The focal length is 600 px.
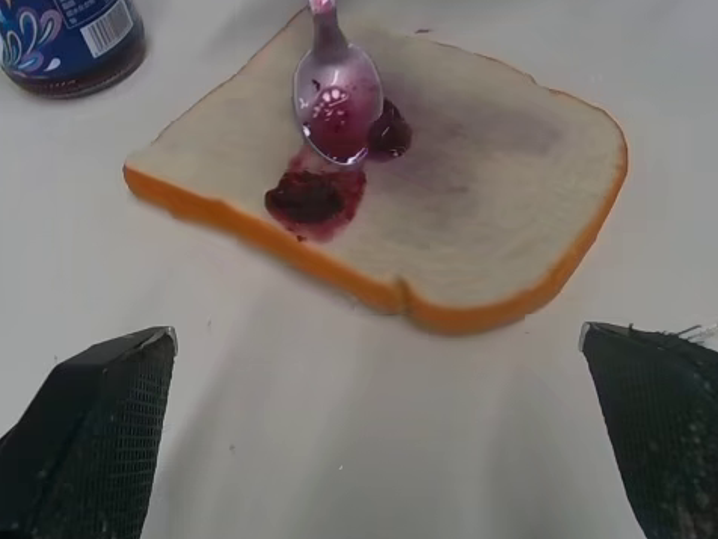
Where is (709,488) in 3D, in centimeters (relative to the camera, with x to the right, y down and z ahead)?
(4.0, 2.5, 6.9)

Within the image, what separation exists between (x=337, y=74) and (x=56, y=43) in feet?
0.37

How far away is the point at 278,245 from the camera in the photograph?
0.584 feet

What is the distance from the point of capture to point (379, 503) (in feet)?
0.46

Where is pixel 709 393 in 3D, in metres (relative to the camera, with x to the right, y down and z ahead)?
(0.040, 0.014, 0.070)

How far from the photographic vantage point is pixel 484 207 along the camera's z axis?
0.18 metres

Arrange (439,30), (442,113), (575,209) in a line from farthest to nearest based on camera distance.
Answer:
1. (439,30)
2. (442,113)
3. (575,209)

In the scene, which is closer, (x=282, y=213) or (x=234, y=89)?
(x=282, y=213)

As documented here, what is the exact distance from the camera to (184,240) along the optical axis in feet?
0.62

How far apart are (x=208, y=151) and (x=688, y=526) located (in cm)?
17.2

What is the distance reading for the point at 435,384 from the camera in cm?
15.6

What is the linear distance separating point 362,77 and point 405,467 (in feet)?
0.38

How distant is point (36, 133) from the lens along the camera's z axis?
227 mm

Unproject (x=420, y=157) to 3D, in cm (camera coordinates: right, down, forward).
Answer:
(1.9, -3.6, 19.4)

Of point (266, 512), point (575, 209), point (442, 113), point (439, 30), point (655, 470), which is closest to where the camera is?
point (655, 470)

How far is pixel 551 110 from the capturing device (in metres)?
0.20

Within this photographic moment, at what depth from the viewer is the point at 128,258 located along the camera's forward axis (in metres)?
0.19

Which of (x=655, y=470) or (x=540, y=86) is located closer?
(x=655, y=470)

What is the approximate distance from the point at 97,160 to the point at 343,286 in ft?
0.36

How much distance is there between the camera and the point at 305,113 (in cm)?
18.8

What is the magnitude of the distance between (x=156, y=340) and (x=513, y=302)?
0.10 metres

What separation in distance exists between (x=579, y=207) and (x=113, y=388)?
144mm

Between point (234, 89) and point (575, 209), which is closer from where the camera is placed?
point (575, 209)
